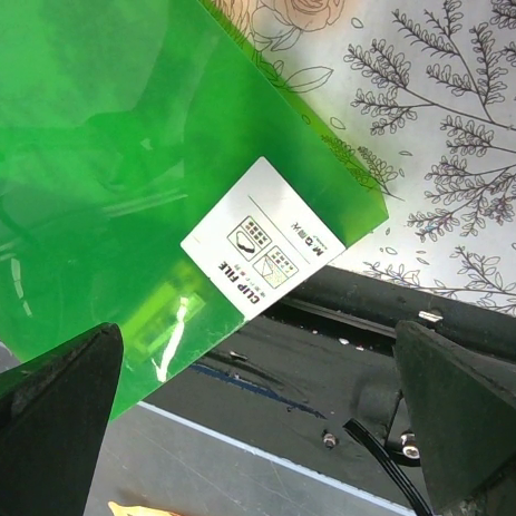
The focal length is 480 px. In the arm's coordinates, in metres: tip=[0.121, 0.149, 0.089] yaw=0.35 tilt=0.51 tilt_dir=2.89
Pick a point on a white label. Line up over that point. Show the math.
White label: at (260, 244)
Going straight down, the gripper lands at: (328, 230)
Offset right in the image ≈ -0.032 m
Offset up in the image ≈ -0.014 m
Image right, in the arm's axes = (cos(yaw), sin(yaw)) = (cos(0.35), sin(0.35)) = (0.939, 0.343)
Image up, in the arm's axes = (-sin(yaw), cos(yaw)) = (-0.343, 0.939)
Move = offset right × image right + offset up × image up = -0.032 × (0.939, 0.343) + (-0.014) × (-0.343, 0.939) = (-0.025, -0.024) m
Goal = tip + move = (0.121, 0.149) + (-0.025, -0.024) = (0.096, 0.125) m
Distance to move = √((-0.025)² + (-0.024)²) = 0.035 m
Lined up before moving (within 0.02 m)? 0.035 ≥ 0.02, so no
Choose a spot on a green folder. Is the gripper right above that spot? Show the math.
Green folder: at (86, 114)
Going straight down, the gripper lands at: (328, 230)
Offset right in the image ≈ -0.134 m
Offset up in the image ≈ 0.031 m
Image right, in the arm's axes = (cos(yaw), sin(yaw)) = (cos(0.35), sin(0.35)) = (0.939, 0.343)
Image up, in the arm's axes = (-sin(yaw), cos(yaw)) = (-0.343, 0.939)
Move = offset right × image right + offset up × image up = -0.134 × (0.939, 0.343) + 0.031 × (-0.343, 0.939) = (-0.136, -0.017) m
Goal = tip + move = (0.121, 0.149) + (-0.136, -0.017) = (-0.015, 0.132) m
Distance to move = √((-0.136)² + (-0.017)²) = 0.137 m
Lined up (within 0.02 m)? 0.137 ≥ 0.02, so no
